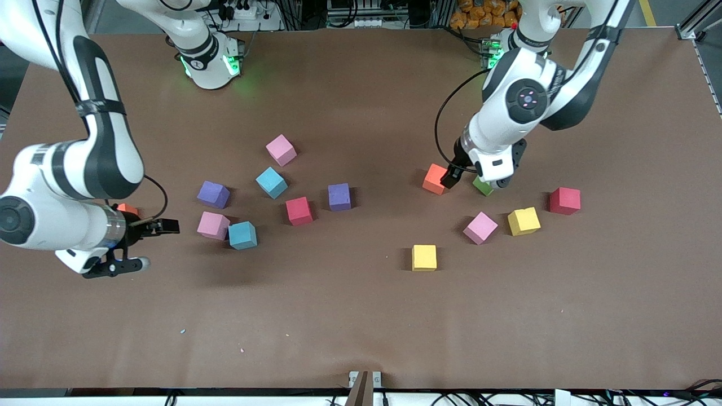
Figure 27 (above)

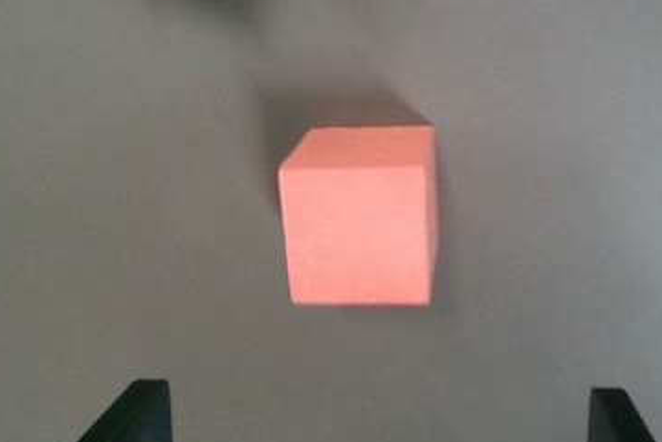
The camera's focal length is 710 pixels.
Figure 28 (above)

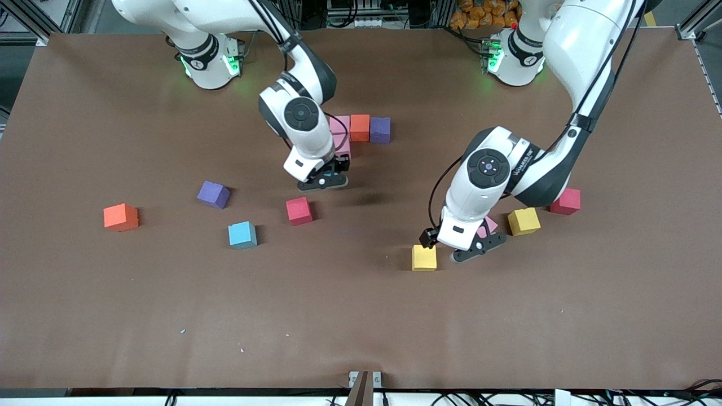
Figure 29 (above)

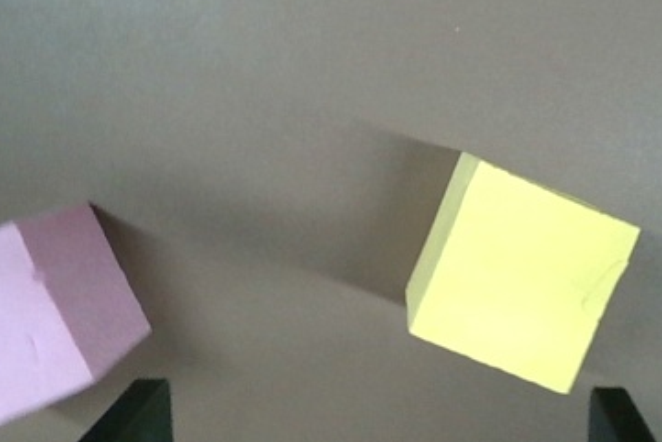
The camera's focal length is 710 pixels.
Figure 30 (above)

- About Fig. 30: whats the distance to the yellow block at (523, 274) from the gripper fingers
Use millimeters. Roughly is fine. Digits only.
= 89
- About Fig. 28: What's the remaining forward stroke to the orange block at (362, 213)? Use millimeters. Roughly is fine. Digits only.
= 126
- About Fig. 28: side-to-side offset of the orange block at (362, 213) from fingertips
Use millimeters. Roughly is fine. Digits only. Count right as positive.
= -16
